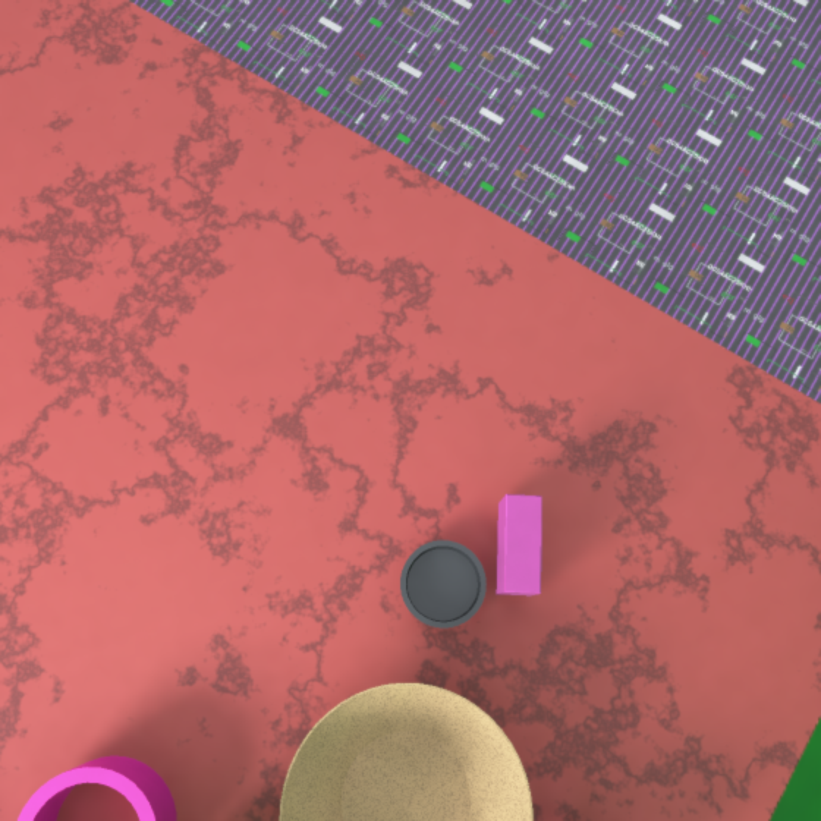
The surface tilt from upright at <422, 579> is 90 degrees.
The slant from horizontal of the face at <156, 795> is 90 degrees.
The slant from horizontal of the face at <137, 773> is 90 degrees.
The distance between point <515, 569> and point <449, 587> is 2.6 inches.
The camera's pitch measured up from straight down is 14 degrees.
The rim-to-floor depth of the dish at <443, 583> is 0.5 inches.
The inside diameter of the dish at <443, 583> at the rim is 2.2 inches.
